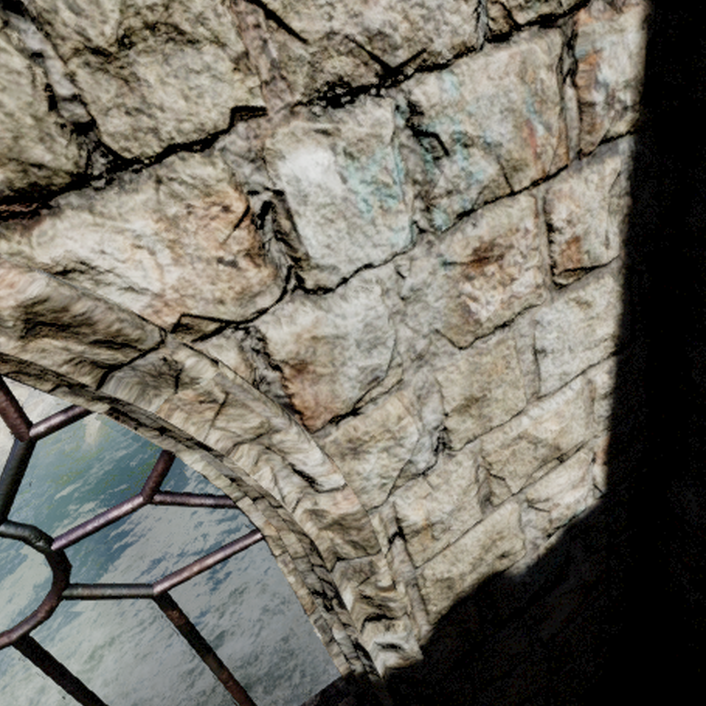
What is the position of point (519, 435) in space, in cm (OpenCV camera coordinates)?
(66, 32, 193)

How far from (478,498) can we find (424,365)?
2.37 feet

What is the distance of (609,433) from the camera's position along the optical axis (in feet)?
7.29

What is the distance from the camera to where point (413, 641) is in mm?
2004

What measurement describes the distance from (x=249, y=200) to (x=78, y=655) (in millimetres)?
18051

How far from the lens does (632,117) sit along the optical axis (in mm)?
1562

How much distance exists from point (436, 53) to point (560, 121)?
19.2 inches

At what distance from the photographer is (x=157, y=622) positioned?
590 inches

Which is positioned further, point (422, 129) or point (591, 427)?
point (591, 427)

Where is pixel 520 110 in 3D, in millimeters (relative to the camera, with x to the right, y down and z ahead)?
(482, -692, 1371)

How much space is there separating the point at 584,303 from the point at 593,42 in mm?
850

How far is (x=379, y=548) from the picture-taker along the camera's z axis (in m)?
1.70

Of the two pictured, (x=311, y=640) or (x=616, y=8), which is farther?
(x=311, y=640)

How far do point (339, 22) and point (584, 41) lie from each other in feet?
2.54

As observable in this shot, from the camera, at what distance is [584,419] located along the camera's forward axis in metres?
2.09

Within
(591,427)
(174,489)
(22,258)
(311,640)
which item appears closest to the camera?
(22,258)

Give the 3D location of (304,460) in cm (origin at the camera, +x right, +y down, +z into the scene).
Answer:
(-13, 30, 143)

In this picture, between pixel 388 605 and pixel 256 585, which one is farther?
pixel 256 585

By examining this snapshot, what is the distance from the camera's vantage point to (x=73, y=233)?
103cm

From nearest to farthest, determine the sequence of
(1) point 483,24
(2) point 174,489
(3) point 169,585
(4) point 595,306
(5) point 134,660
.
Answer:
(1) point 483,24
(3) point 169,585
(4) point 595,306
(5) point 134,660
(2) point 174,489

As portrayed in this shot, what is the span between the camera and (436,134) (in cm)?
129

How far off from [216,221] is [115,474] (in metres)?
22.9

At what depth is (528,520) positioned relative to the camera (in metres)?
2.19
